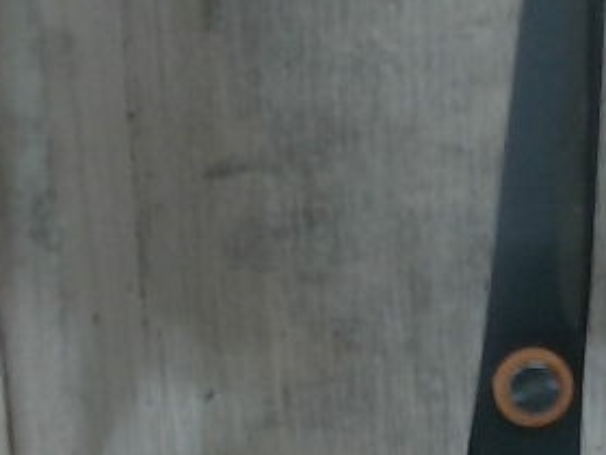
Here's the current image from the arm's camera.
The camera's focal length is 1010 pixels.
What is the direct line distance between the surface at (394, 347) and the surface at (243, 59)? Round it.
I'd say 6 cm.
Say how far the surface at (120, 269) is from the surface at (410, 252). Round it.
approx 5 cm
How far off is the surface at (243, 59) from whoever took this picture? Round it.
I'd say 19 cm.
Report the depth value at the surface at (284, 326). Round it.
That's 19 cm.
